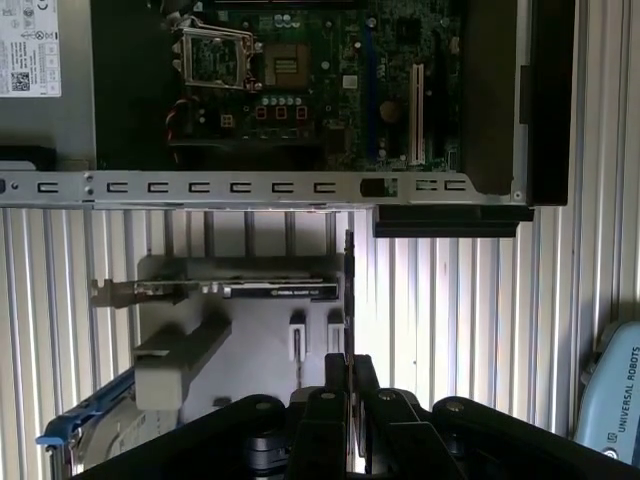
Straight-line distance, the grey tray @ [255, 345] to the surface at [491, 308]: 9.2 in.
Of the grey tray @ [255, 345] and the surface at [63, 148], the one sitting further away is the grey tray @ [255, 345].
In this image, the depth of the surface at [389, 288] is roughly 15.1 in.
